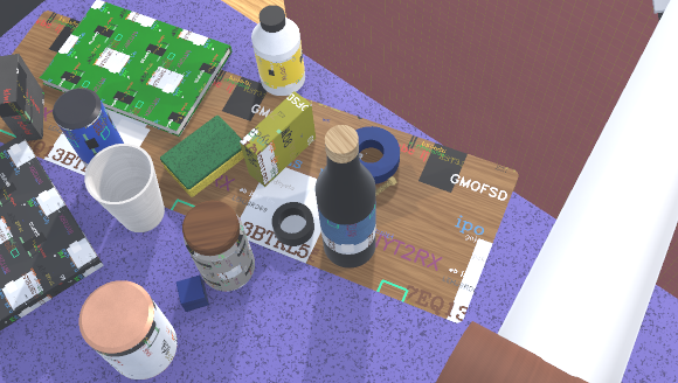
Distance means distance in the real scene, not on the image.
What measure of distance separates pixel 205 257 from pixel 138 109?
0.277 meters

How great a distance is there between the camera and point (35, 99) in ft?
3.259

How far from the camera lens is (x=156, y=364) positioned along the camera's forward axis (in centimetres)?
82.7

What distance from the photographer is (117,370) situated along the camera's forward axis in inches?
33.14

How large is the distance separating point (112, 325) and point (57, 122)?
0.775ft

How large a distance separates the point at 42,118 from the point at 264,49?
1.008 ft

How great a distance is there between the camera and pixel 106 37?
1.051 metres

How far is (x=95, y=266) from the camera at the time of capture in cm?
90.6

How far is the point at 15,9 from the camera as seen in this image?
1.351 metres

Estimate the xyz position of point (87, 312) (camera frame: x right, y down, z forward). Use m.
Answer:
(-0.246, 0.118, 0.774)

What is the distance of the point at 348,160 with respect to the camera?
71.7cm

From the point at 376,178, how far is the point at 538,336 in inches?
26.30

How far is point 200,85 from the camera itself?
1.009m

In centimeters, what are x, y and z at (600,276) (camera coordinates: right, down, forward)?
(9.4, 3.1, 29.2)

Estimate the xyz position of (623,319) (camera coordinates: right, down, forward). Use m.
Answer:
(0.100, 0.045, 0.284)

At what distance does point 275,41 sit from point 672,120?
2.051 ft

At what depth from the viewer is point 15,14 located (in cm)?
135.7
